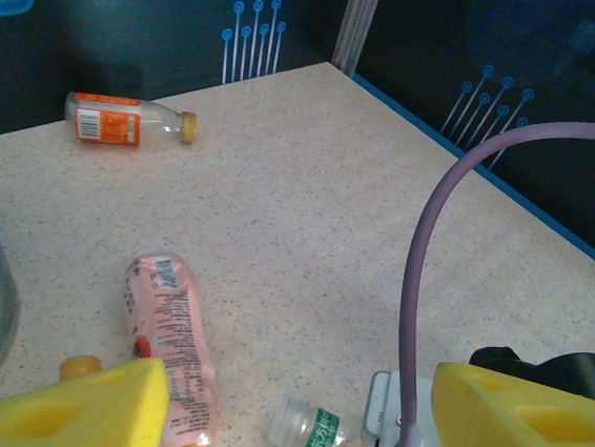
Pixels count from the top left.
**Question:** How far is the surface at (312, 320) from the surface at (272, 268) in inches?
**Answer:** About 3.0 inches, straight-line.

**Question:** What's the camera depth reading for the pink bottle at pixel (172, 339) in inches?
**Answer:** That's 12.7 inches.

**Question:** The surface at (340, 365) is how far from the camera in inches?
**Answer:** 15.9 inches.

**Question:** Which object has the greater depth, the surface at (272, 268) or the surface at (234, 376)?
**Answer:** The surface at (272, 268).

**Question:** Check whether the surface at (312, 320) lies at a greater depth than the surface at (357, 216). (yes/no)
**Answer:** no

**Question:** Does the camera see the surface at (98, 0) at a greater distance than the surface at (468, 87)? (yes/no)
**Answer:** no

**Question:** how far the surface at (340, 365) from the pink bottle at pixel (172, 339)
In inches, please.
**Answer:** Close to 6.7 inches.

**Question:** Next, the distance between the surface at (98, 0) and the surface at (468, 87). In inches, please.
**Answer:** Somewhere around 22.3 inches.

